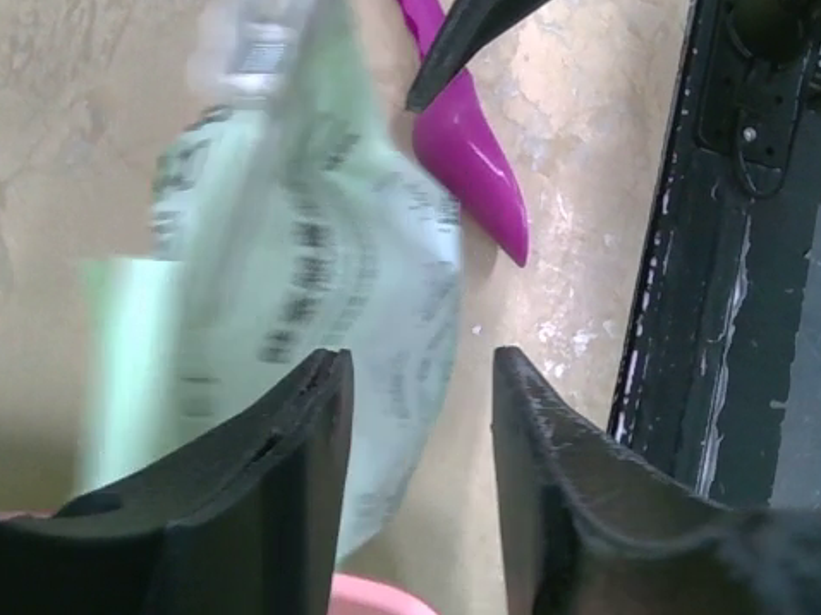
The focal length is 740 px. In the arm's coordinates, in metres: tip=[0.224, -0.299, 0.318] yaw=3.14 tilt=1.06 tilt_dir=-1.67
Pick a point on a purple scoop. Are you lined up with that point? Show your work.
Purple scoop: at (456, 146)
Going straight down, the gripper lands at: (352, 392)
Offset right in the picture ≈ 0.050 m
Offset up in the picture ≈ 0.134 m
Picture right, in the arm's axes = (cos(yaw), sin(yaw)) = (cos(3.14), sin(3.14)) = (-1.000, 0.002)
Picture up, in the arm's axes = (-sin(yaw), cos(yaw)) = (-0.002, -1.000)
Move = offset right × picture right + offset up × picture up = 0.050 × (-1.000, 0.002) + 0.134 × (-0.002, -1.000) = (-0.050, -0.134) m
New position = tip + move = (0.224, -0.299) + (-0.050, -0.134) = (0.174, -0.433) m
Distance to move = √((-0.050)² + (-0.134)²) = 0.143 m
Lined up (within 0.02 m)? 0.143 ≥ 0.02, so no
